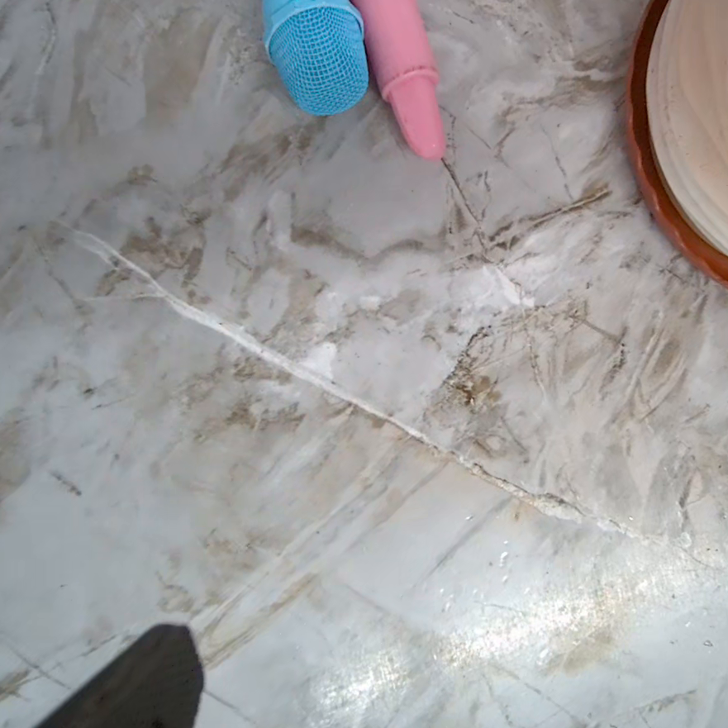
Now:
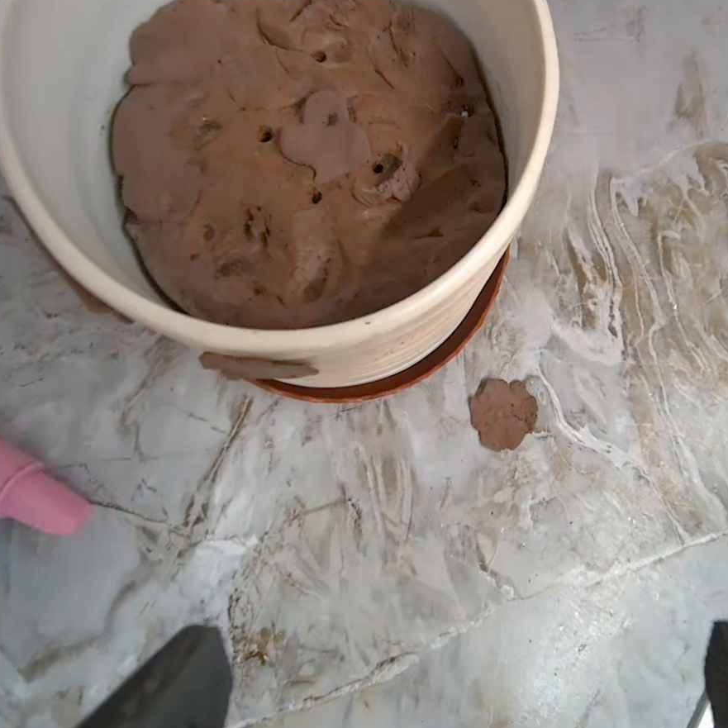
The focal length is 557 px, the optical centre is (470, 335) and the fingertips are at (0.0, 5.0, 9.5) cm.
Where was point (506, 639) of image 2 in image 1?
[657, 576]
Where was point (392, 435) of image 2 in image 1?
[691, 328]
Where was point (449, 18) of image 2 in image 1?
out of view
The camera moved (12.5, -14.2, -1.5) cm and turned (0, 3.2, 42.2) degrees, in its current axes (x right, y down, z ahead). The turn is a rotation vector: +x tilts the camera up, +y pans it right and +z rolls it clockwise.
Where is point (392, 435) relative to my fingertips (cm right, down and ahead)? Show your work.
Same point in image 1: (691, 328)
Lens distortion: small
Corrected for the turn = (691, 328) rotated by (0, -3.2, -42.2) degrees = (598, 195)
Disparity in y = 195 - 435 = -240 px
Pixels from centre = 195 - 335 = -140 px
Depth = (focal length * move down - pixels from centre * move ahead) / disparity = (557 * (-14.2) - (-140) * (-1.5)) / (-240) = (-7909.4 - 210) / (-240) = -8119.4 / (-240) = 33.8 cm
Right of the camera: about -4.7 cm
Down from the camera: about 5.7 cm
From the fingertips = (right, down, depth) - fingertips = (-4.7, 5.7, 33.8) - (0.0, 5.0, 9.5) = (-4.7, 0.7, 24.3) cm
Would the fingertips close on that exact spot? no
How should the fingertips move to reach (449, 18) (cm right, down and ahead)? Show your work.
Same point in image 1: out of view, so can't triangulate
Estimated depth: about 27.3 cm
Right of the camera: about -1.0 cm
Down from the camera: about -14.6 cm
From the fingertips = (right, down, depth) - fingertips = (-1.0, -14.6, 27.3) - (0.0, 5.0, 9.5) = (-1.0, -19.6, 17.8) cm
Would the fingertips close on that exact spot? no
